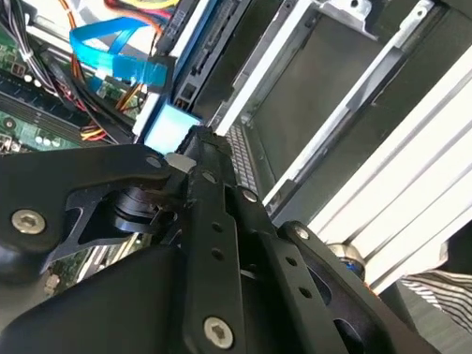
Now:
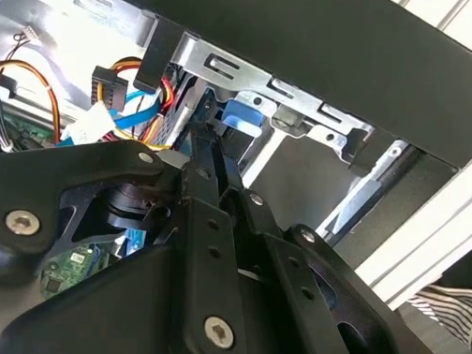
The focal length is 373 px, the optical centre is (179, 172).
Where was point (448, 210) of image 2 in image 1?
[459, 167]
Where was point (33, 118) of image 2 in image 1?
[52, 48]
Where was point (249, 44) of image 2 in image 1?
out of view
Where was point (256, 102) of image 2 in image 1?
out of view
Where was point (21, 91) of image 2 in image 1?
[40, 20]
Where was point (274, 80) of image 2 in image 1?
out of view
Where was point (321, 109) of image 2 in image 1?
out of view
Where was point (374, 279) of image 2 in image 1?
[381, 242]
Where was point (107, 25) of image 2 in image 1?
out of view
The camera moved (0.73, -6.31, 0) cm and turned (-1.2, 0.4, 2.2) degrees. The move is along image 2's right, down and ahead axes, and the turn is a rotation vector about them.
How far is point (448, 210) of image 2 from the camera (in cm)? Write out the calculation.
In image 1: (459, 167)
Lens distortion: small
Without the rotation = (459, 167) rotated by (1.2, -0.4, -2.2) degrees = (455, 149)
Parallax in y = 149 - 210 = -61 px
Pixels from centre = 149 - 172 = -23 px
Depth = (focal length * move down - pixels from centre * move ahead) / parallax = (373 * (-6.31) - (-23) * 0) / (-61) = (-2353.63 - 0) / (-61) = -2353.63 / (-61) = 38.6 cm
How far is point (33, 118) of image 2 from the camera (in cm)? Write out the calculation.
In image 1: (52, 48)
Lens distortion: small
Without the rotation = (52, 48) rotated by (1.2, -0.4, -2.2) degrees = (43, 44)
Parallax in y = 44 - 118 = -74 px
Pixels from centre = 44 - 172 = -128 px
Depth = (focal length * move down - pixels from centre * move ahead) / parallax = (373 * (-6.31) - (-128) * 0) / (-74) = (-2353.63 - 0) / (-74) = -2353.63 / (-74) = 31.8 cm
